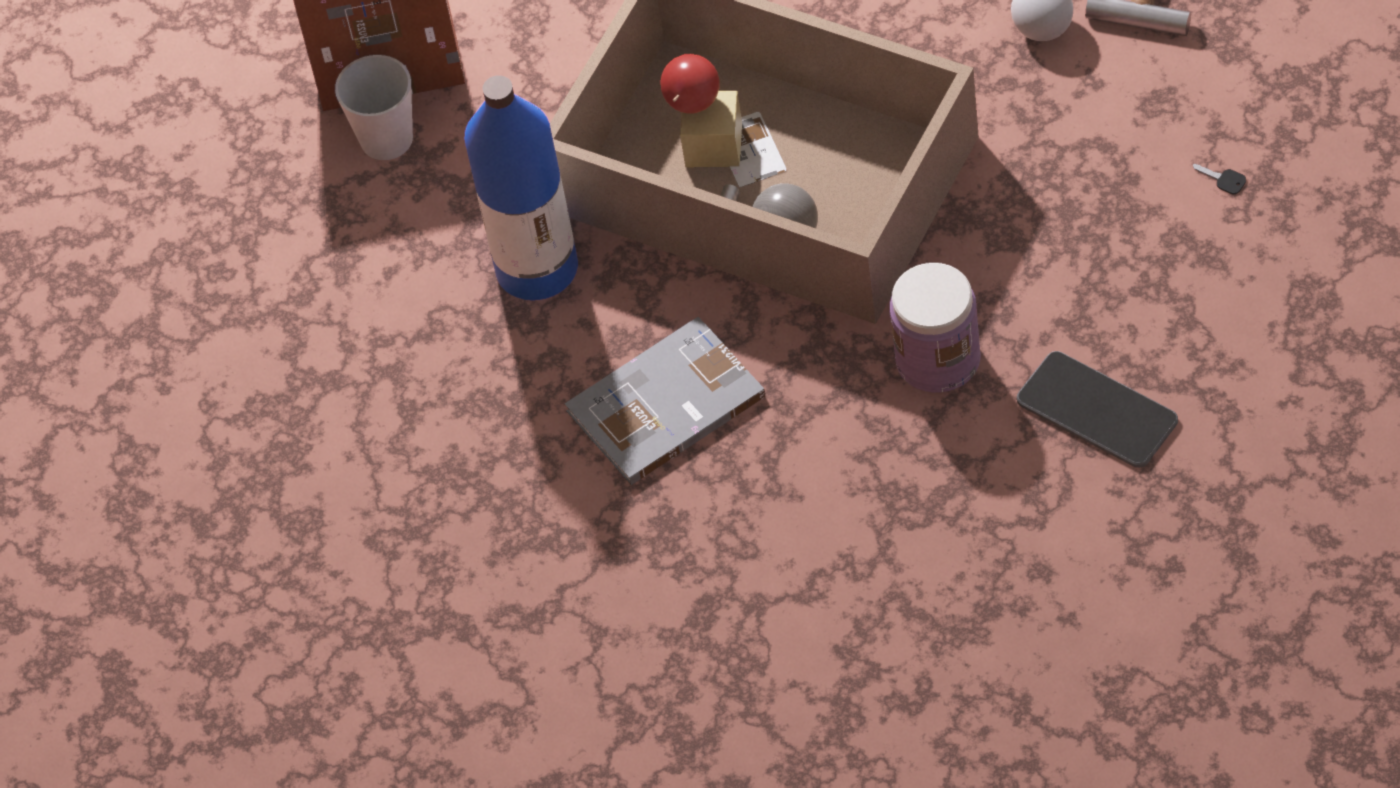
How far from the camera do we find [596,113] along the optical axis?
4.941 m

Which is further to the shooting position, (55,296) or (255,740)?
(55,296)

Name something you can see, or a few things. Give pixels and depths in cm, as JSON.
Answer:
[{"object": "key", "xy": [1225, 179], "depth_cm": 488.3}, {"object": "phone", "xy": [1097, 409], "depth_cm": 473.4}]

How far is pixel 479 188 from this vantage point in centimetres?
475.2

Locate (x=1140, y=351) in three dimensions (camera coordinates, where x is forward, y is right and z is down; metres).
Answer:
(4.778, 0.451, -0.044)

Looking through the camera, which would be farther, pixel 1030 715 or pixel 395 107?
pixel 395 107

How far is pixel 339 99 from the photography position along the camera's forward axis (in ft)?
16.200

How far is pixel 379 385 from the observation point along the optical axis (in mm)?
4846

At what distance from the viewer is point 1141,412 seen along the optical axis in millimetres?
4727

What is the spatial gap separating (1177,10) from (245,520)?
44.67 inches

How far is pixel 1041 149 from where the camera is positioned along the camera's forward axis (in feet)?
16.179

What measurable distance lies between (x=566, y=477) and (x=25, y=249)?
67.2 centimetres

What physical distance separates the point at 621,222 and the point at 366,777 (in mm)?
683

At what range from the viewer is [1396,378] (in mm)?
4730

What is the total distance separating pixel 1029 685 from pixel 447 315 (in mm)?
760

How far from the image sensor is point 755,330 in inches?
190.50

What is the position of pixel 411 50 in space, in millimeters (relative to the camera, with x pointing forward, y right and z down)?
(4991, -309, -368)
